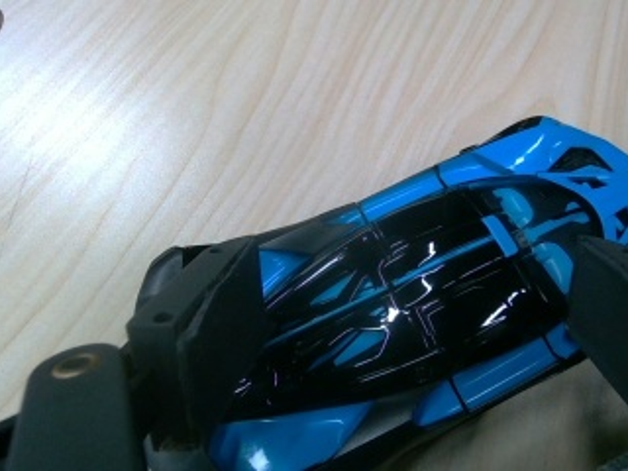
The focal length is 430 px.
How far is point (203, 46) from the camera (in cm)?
19.1
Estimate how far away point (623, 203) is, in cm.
11.8
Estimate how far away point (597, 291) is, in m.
0.080
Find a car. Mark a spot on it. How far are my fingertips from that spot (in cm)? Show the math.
Where the fingertips would meet: pixel (411, 263), depth ≈ 11.4 cm
Car: pixel (417, 281), depth ≈ 10.3 cm
Ahead = object depth - fingertip depth = 10.3 - 11.4 = -1.1 cm
Right of the fingertips ≈ 0.0 cm
Down from the fingertips ≈ 0.4 cm
Total distance = √(ahead² + right² + down²) = √((-1.1)² + 0.0² + 0.4²) = 1.2 cm
